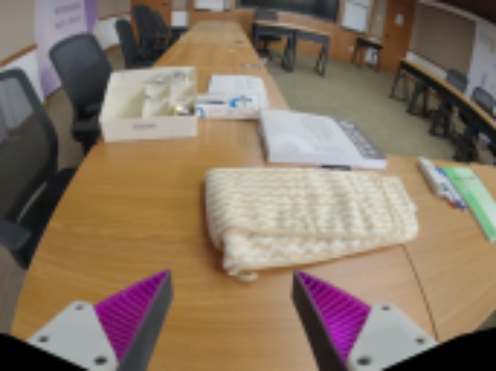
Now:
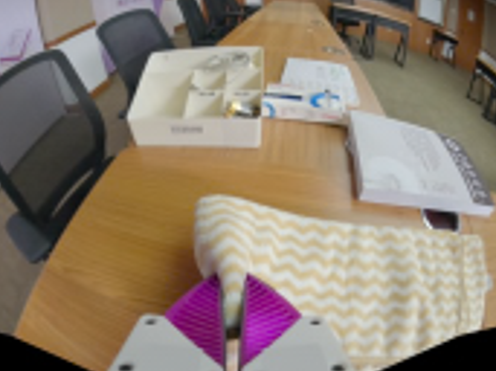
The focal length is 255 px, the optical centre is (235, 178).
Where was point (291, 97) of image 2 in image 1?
[215, 102]
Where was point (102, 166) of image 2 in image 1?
[57, 176]
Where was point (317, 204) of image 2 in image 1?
[239, 166]
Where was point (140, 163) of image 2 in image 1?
[111, 152]
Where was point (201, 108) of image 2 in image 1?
[153, 111]
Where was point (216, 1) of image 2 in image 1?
[146, 24]
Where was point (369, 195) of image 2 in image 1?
[275, 157]
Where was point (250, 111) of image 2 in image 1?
[188, 111]
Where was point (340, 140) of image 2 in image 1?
[253, 129]
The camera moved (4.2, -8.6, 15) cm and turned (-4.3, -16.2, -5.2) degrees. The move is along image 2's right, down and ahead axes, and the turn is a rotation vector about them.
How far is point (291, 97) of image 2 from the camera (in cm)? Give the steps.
Same point in image 1: (215, 102)
Lens distortion: too large to triangulate
Depth ≈ 45.3 cm
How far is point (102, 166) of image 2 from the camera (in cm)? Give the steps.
Same point in image 1: (57, 176)
Lens distortion: too large to triangulate
Depth ≈ 90.3 cm
